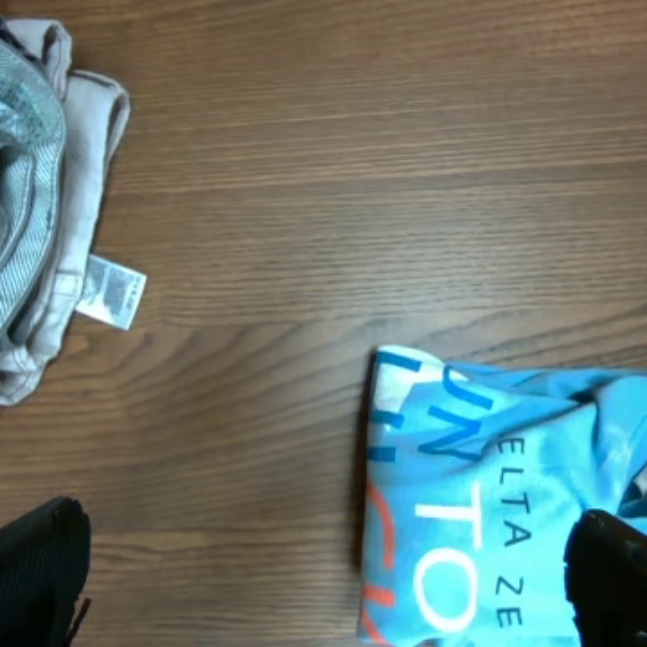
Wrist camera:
Prompt: Under 400mm from my fingertips to the fabric at (507, 450)? Answer yes or no.
Response: Yes

Prompt: Under 180mm from my fingertips to the small white tag at (112, 284)? Answer yes or no.
Response: No

